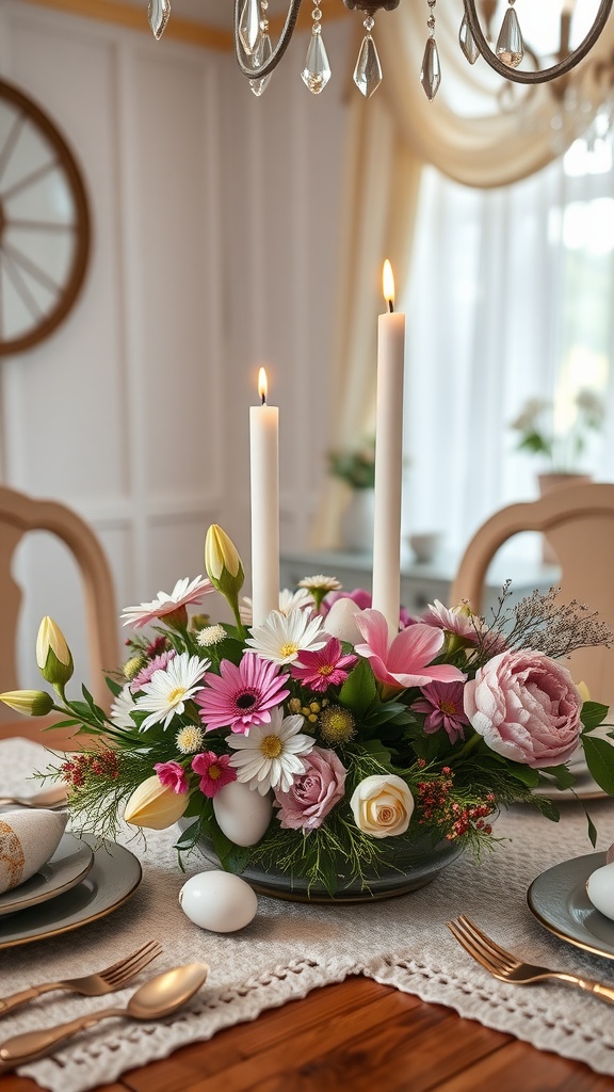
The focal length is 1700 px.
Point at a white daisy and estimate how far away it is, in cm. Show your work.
Location: (167, 601)
Opposite edges: (124, 623), (210, 582)
Apparent size = sqrt((210 - 124)**2 + (623 - 582)**2) = 95 px
Physical size ~ 7.6 cm
Distance from the camera = focal length * physical size / apparent size = 1700 * 7.6 / 95 = 136.0 cm
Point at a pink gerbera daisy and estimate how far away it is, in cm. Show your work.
Location: (242, 694)
Opposite edges: (202, 716), (287, 675)
Apparent size = sqrt((287 - 202)**2 + (716 - 675)**2) = 94 px
Physical size ~ 6.8 cm
Distance from the camera = focal length * physical size / apparent size = 1700 * 6.8 / 94 = 123.0 cm
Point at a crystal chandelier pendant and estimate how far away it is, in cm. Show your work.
Location: (367, 63)
Opposite edges: (367, 97), (369, 16)
Apparent size = sqrt((369 - 367)**2 + (97 - 16)**2) = 81 px
Physical size ~ 7.0 cm
Distance from the camera = focal length * physical size / apparent size = 1700 * 7.0 / 81 = 146.9 cm
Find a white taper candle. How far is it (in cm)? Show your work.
Location: (264, 506)
Opposite edges: (262, 368), (262, 622)
Apparent size = 622 - 368 = 254 px
Physical size ~ 19.7 cm
Distance from the camera = focal length * physical size / apparent size = 1700 * 19.7 / 254 = 131.9 cm
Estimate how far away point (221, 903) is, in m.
1.219
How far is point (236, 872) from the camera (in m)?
1.251
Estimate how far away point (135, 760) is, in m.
1.283
